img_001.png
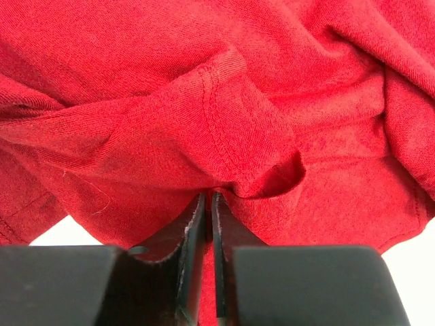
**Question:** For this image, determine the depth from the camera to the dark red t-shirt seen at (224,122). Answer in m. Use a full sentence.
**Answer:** As far as I can tell, the dark red t-shirt seen at (224,122) is 0.117 meters from the camera.

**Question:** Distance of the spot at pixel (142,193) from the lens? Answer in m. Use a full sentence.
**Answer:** The z-distance from the camera to the spot at pixel (142,193) is 0.131 meters.

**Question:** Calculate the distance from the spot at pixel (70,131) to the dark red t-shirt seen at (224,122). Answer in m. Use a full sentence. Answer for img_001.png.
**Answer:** The distance of the spot at pixel (70,131) from the dark red t-shirt seen at (224,122) is about 0.060 meters.

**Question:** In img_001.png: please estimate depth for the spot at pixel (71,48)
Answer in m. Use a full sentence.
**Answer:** Measured from the camera, the spot at pixel (71,48) is 0.115 meters away.

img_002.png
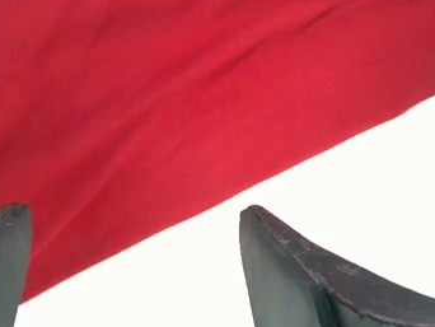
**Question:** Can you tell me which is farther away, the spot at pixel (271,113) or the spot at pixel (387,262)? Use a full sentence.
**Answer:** Given the spot at pixel (271,113) and the spot at pixel (387,262), the farther one from the lens is the spot at pixel (387,262).

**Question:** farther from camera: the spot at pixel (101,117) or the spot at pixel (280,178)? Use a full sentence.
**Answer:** In this photo, of the spot at pixel (101,117) and the spot at pixel (280,178), the more distant one is the spot at pixel (280,178).

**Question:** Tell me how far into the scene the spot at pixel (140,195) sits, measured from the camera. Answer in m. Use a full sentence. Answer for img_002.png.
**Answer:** The camera sees the spot at pixel (140,195) at a depth of 0.323 meters.

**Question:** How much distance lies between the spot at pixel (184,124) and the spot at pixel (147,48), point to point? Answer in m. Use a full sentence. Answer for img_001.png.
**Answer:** The spot at pixel (147,48) lies at a distance from the spot at pixel (184,124) of about 0.045 meters.

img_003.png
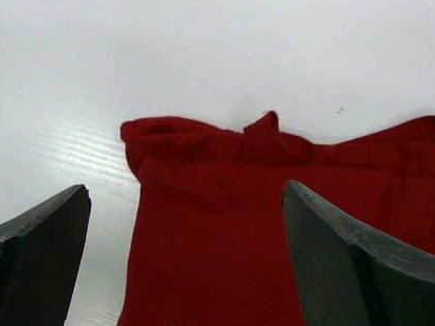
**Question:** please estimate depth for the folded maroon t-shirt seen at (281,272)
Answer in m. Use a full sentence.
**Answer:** The folded maroon t-shirt seen at (281,272) has a depth from the camera of 0.300 meters.

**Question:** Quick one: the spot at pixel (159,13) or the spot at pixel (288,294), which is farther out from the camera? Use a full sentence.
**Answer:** Looking at the spot at pixel (288,294) and the spot at pixel (159,13), the one further back is the spot at pixel (159,13).

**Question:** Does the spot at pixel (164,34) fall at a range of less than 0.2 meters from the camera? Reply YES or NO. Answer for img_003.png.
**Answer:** NO

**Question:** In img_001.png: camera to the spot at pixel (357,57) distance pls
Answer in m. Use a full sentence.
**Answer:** The camera sees the spot at pixel (357,57) at a depth of 0.152 meters.

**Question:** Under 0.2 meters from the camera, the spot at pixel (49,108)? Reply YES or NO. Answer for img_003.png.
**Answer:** NO

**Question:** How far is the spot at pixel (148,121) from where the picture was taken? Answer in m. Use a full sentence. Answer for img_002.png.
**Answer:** The distance from the camera to the spot at pixel (148,121) is 0.319 meters.

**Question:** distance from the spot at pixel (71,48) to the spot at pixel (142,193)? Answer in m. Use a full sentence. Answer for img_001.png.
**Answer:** distance from the spot at pixel (71,48) to the spot at pixel (142,193) is roughly 0.071 meters

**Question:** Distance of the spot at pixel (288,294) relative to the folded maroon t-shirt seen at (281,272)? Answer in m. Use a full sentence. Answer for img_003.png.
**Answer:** Taking depth into account, the folded maroon t-shirt seen at (281,272) and the spot at pixel (288,294) are 0.016 meters apart.

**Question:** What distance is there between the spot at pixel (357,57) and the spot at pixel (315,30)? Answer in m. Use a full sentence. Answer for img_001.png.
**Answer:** The distance from the spot at pixel (357,57) to the spot at pixel (315,30) is 0.031 meters.

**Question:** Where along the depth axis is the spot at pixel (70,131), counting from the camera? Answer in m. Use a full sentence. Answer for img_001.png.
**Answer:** The camera sees the spot at pixel (70,131) at a depth of 0.090 meters.

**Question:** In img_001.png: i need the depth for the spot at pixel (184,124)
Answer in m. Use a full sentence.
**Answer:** The spot at pixel (184,124) is at a depth of 0.105 meters.

